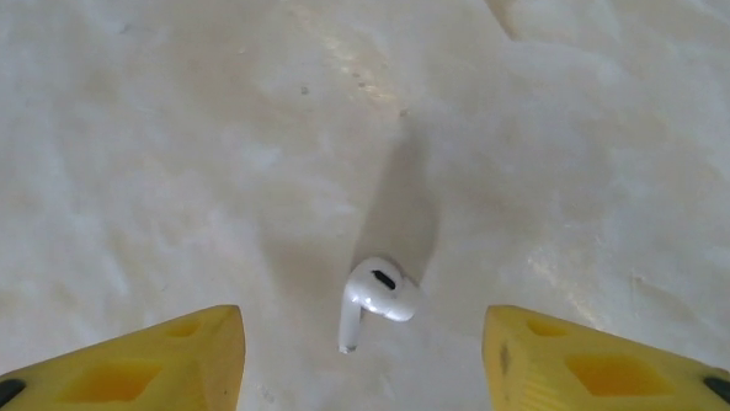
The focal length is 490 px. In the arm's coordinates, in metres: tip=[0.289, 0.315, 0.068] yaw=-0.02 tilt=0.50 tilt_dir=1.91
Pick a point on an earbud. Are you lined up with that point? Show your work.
Earbud: pixel (378, 288)
Going straight down, the gripper lands at: (399, 259)
Error right in the image ≈ -0.006 m
Error up in the image ≈ -0.008 m
Image right, in the arm's axes = (cos(yaw), sin(yaw)) = (cos(-0.02), sin(-0.02)) = (1.000, -0.020)
Image up, in the arm's axes = (-sin(yaw), cos(yaw)) = (0.020, 1.000)
Move = error right · image right + error up · image up = -0.006 · (1.000, -0.020) + (-0.008) · (0.020, 1.000) = (-0.006, -0.008) m
New position = tip + move = (0.289, 0.315) + (-0.006, -0.008) = (0.283, 0.307) m
Length of the move = √((-0.006)² + (-0.008)²) = 0.010 m
Lined up (within 0.02 m)? 0.010 < 0.02, so yes
